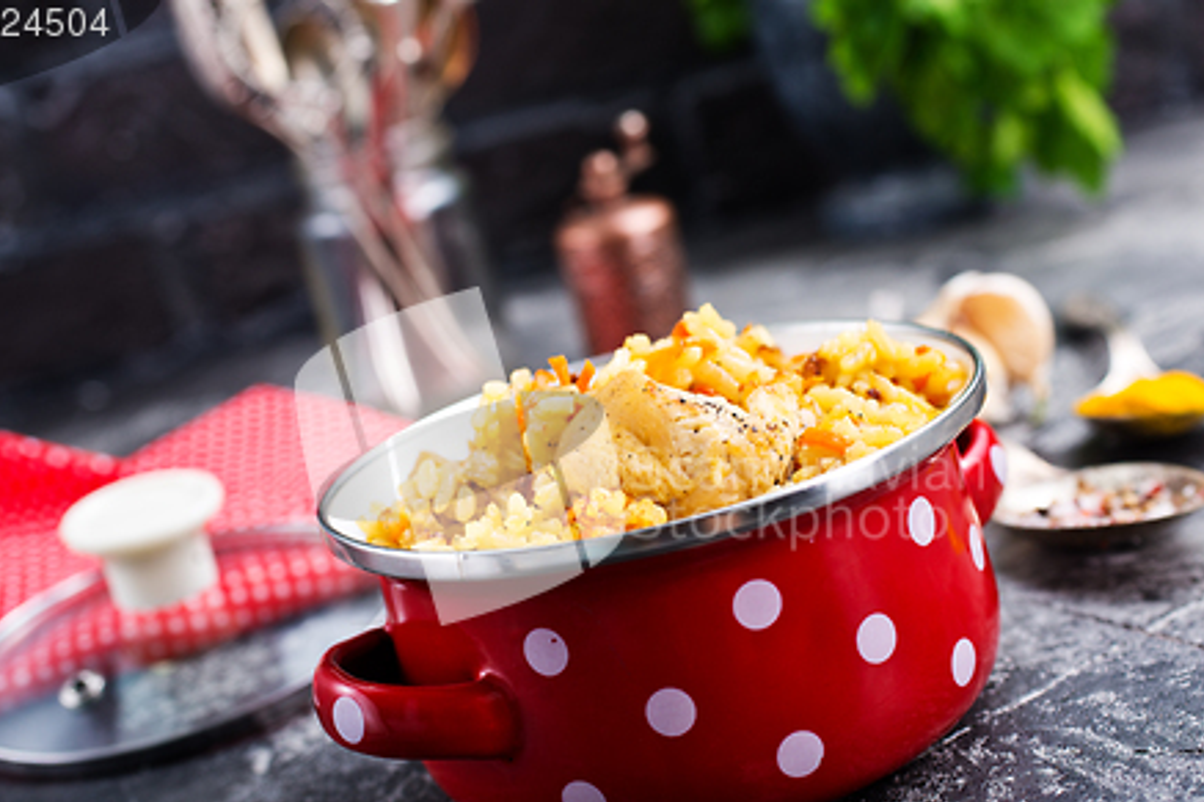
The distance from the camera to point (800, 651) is 41.1 cm.
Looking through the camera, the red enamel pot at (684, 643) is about 40.6 cm away.
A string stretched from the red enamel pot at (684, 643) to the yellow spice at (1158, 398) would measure 24.2 cm.
